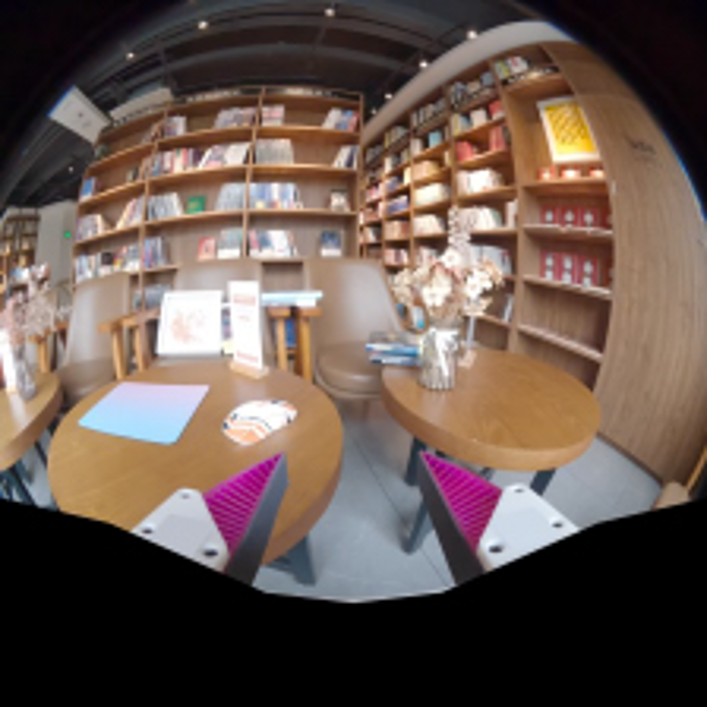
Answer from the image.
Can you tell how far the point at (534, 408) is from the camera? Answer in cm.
47.4
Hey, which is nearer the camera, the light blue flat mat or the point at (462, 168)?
light blue flat mat
